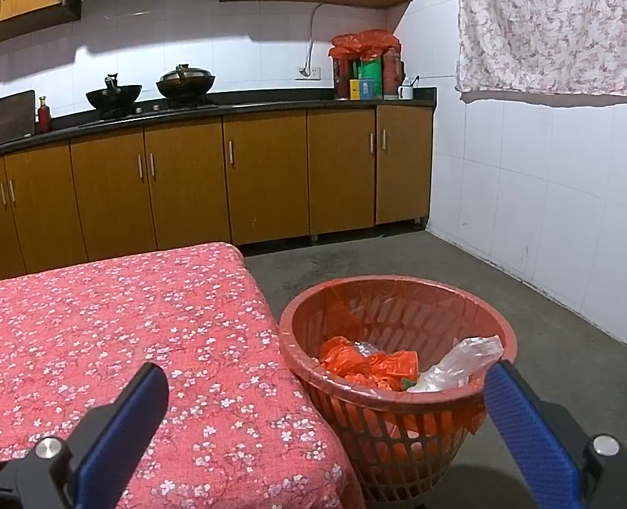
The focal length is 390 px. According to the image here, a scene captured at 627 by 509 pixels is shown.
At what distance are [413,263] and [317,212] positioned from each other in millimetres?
562

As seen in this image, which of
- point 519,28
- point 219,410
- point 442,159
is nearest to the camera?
point 219,410

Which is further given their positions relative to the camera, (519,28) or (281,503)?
(519,28)

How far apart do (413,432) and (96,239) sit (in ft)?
5.858

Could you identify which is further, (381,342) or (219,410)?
(381,342)

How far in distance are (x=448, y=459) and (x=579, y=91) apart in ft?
4.373

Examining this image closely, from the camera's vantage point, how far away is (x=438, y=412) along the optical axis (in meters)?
0.314

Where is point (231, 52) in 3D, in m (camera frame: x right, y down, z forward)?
(-0.501, -1.218, 2.061)

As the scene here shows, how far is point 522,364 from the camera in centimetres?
104.3

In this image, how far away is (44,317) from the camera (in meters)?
0.456

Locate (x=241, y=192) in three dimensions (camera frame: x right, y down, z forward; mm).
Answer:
(-352, -300, 1837)

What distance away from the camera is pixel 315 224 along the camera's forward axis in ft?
6.599

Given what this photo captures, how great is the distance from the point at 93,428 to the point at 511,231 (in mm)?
1782

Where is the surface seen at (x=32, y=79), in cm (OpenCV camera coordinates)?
(-171.6, -106.6, 169.3)

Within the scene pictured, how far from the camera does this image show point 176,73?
1.676 metres

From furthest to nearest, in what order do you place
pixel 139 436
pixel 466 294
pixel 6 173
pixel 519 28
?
1. pixel 6 173
2. pixel 519 28
3. pixel 466 294
4. pixel 139 436

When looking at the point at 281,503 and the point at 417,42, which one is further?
the point at 417,42

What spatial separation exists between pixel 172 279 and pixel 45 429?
1.084ft

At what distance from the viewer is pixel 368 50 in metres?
2.063

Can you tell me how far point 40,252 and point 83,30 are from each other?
4.362ft

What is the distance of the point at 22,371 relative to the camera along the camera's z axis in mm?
339

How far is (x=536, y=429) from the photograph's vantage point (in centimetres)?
7.5

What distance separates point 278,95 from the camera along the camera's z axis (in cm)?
222.8
